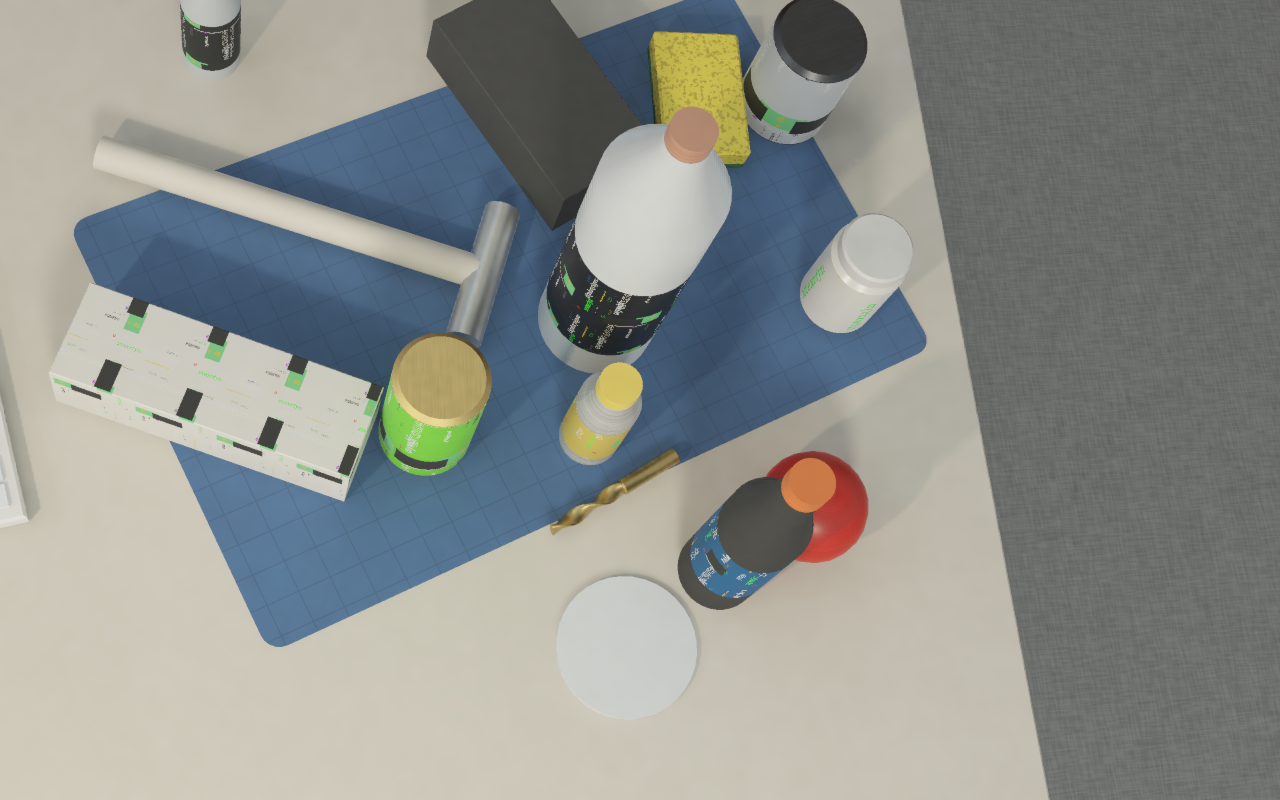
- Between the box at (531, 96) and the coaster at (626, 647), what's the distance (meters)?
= 0.41
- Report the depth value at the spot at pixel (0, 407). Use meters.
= 1.22
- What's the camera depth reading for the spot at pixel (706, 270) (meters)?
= 1.38
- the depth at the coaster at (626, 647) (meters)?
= 1.27
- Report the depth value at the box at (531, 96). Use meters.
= 1.34
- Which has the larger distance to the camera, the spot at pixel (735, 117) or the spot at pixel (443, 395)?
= spot at pixel (735, 117)
